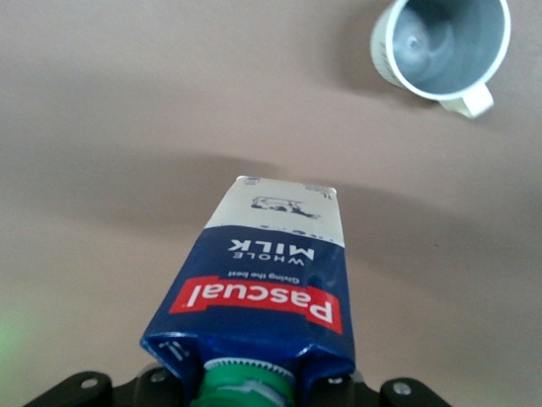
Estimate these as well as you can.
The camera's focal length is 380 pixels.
Question: Guess how far the milk carton seen at (264, 281) is from the lens.
Answer: 127 millimetres

Question: Next, the distance between the milk carton seen at (264, 281) and point (195, 224).
Answer: 317 millimetres

Question: How far into the scene is point (80, 47), counting from the camera?
Answer: 381 millimetres

Question: Compute the depth of point (195, 224) in camera coordinates.
Answer: 433 millimetres

Question: Given point (73, 238) and point (43, 74), return the one farther from the camera.
Answer: Point (73, 238)

Question: What distance separates point (247, 328) from the camera?
Answer: 107 millimetres

Question: How far away from the viewer does point (442, 368) sit?
Answer: 470 millimetres

Question: Give the depth of point (252, 295) relative to the camera.
Answer: 120 millimetres

